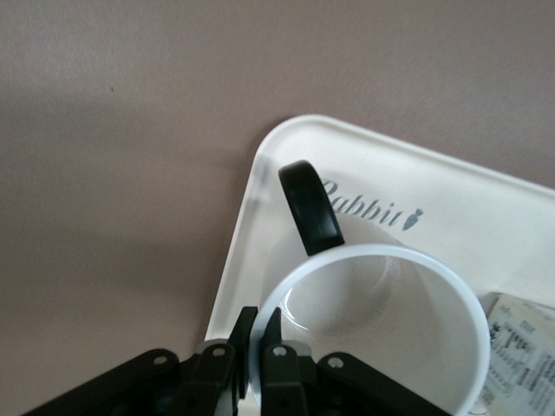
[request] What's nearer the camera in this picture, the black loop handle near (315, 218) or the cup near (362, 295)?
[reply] the black loop handle
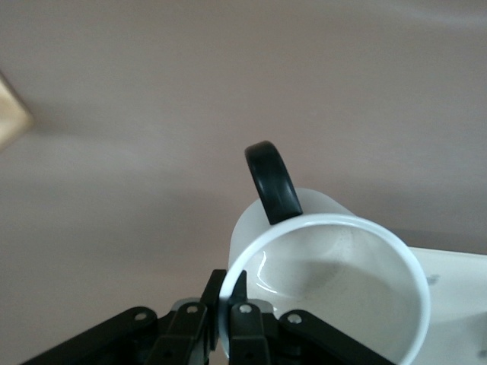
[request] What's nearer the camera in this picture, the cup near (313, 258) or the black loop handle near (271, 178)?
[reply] the black loop handle
